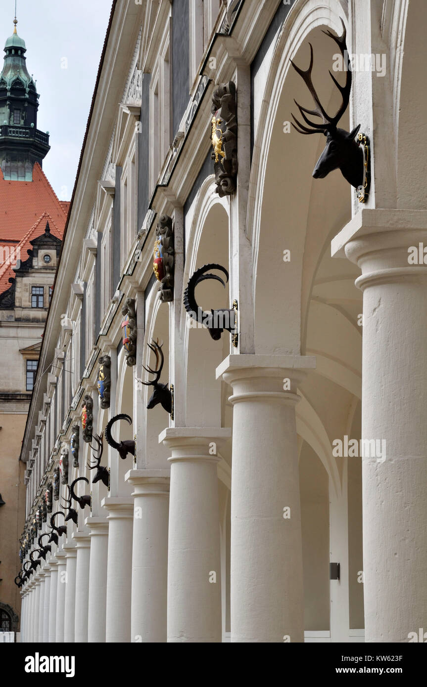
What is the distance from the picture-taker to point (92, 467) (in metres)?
17.8

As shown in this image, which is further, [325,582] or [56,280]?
[56,280]

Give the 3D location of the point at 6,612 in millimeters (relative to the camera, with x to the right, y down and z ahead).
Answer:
(-10239, 13313, 55312)

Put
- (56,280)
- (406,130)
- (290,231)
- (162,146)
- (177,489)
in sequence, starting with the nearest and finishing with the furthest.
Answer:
(406,130), (290,231), (177,489), (162,146), (56,280)

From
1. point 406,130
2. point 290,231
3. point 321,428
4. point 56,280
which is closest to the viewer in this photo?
point 406,130

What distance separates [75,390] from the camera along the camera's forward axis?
94.3ft

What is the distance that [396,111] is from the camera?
548cm

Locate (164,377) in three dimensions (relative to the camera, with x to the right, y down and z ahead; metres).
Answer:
(-0.62, 0.43, 14.05)

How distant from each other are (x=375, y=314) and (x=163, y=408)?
8644 mm

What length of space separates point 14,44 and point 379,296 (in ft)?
226

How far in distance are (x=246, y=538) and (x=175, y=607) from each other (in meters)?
3.23

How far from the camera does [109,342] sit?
63.3 feet

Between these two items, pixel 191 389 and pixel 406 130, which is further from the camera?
pixel 191 389

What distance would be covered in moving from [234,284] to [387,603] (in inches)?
164

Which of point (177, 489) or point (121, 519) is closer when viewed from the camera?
point (177, 489)

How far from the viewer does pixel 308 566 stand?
62.8 feet

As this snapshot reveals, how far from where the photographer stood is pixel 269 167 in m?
8.22

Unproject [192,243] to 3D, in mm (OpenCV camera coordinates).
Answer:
(-220, -1038, 11578)

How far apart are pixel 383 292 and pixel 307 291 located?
11.4 ft

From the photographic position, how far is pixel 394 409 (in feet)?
17.3

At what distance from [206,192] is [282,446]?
3336 millimetres

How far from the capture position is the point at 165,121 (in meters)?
14.4
